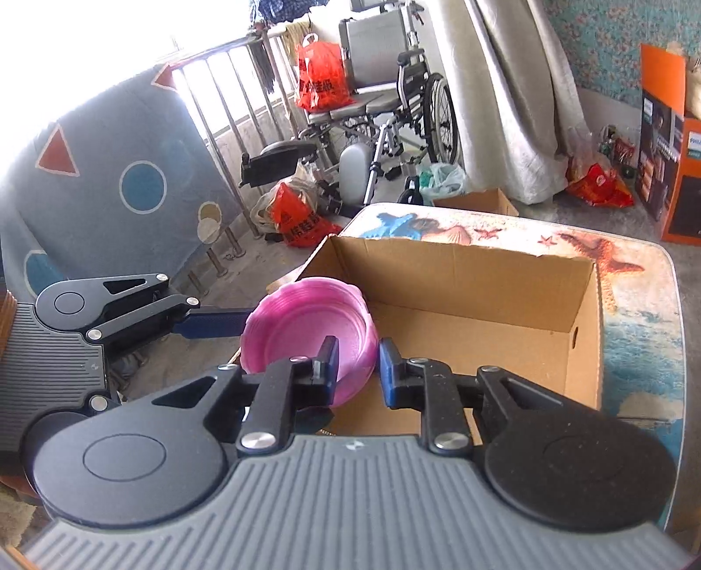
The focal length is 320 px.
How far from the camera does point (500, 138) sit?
3.813 ft

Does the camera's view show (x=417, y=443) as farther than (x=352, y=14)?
No

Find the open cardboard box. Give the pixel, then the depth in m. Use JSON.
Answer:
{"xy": [482, 316], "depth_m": 0.388}

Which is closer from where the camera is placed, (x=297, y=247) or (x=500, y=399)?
(x=500, y=399)

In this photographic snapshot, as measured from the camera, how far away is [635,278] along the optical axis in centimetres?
35.7

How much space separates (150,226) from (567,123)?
1796mm

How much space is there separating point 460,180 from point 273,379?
1.35 metres

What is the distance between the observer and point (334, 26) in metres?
1.58

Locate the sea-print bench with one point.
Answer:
[635, 307]

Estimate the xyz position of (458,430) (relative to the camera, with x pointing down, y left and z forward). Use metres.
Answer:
(0.033, -0.021, 0.058)

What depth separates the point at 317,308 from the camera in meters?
0.16

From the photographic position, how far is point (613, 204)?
1105 millimetres

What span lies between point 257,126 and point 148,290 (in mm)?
1697

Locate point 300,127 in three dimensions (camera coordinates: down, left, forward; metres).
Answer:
(-0.855, 0.334, 1.870)

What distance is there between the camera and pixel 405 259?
15.10 inches

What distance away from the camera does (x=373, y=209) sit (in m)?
0.68

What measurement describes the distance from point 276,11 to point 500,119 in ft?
3.52

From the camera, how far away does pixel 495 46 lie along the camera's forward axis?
0.87 m
